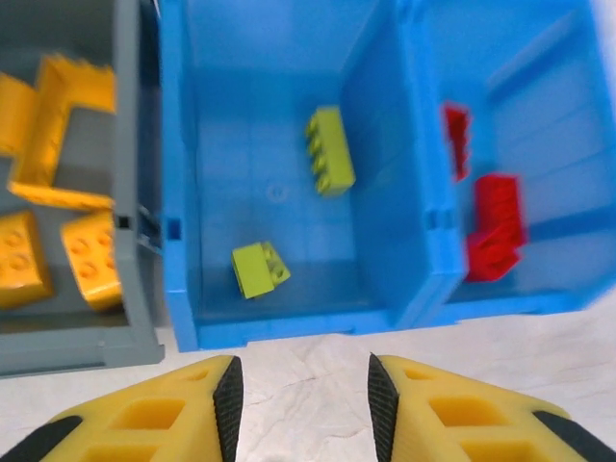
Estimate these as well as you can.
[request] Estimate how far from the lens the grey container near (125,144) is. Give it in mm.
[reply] Roughly 182 mm.
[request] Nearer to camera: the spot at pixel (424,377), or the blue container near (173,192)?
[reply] The spot at pixel (424,377) is closer to the camera.
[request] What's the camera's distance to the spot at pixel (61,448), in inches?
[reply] The camera is 2.1 in from the spot at pixel (61,448).
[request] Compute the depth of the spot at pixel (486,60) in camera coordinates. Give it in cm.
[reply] 33.9 cm, roughly.
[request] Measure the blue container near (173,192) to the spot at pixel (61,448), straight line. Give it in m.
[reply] 0.147 m or so.
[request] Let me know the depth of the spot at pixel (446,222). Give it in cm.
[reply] It's 21.6 cm away.
